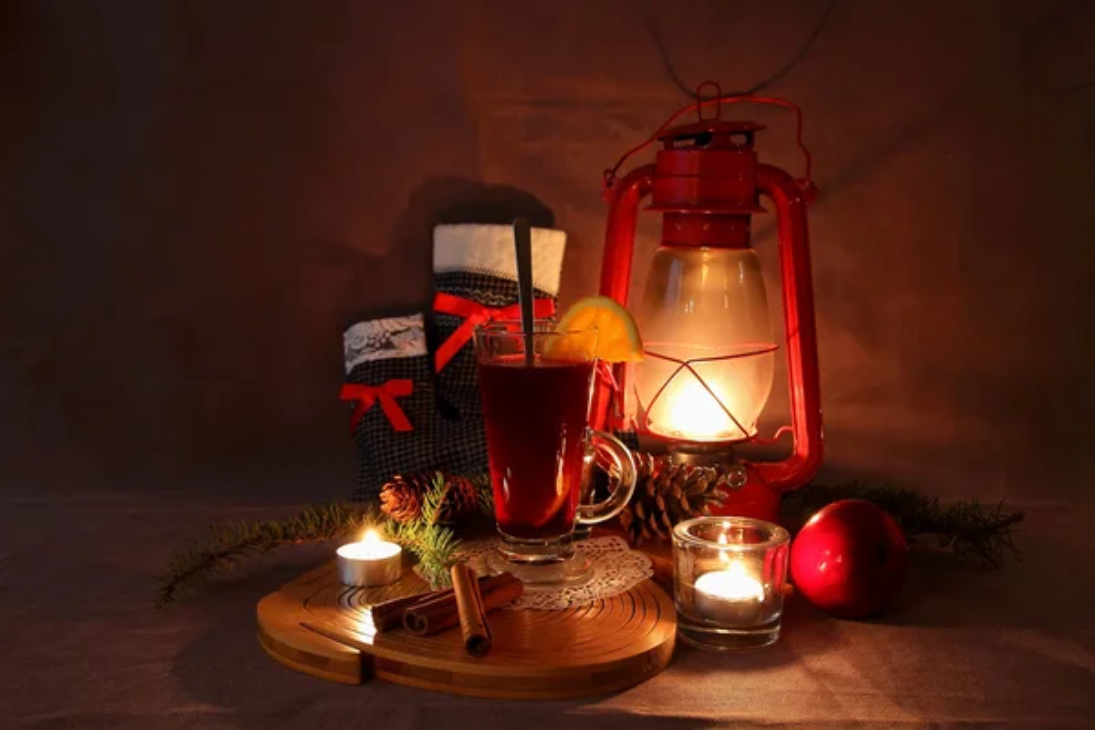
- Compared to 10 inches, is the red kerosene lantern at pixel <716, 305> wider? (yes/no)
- No.
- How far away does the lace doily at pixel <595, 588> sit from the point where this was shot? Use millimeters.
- Roughly 956 millimeters.
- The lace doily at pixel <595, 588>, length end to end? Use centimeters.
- That's around 10.6 centimeters.
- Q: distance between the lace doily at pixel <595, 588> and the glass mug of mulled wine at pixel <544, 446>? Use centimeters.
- Somewhere around 8.3 centimeters.
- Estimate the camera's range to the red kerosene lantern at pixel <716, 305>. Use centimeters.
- It's roughly 107.9 centimeters from the lens.
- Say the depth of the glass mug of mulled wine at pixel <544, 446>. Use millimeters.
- The glass mug of mulled wine at pixel <544, 446> sits about 956 millimeters away.
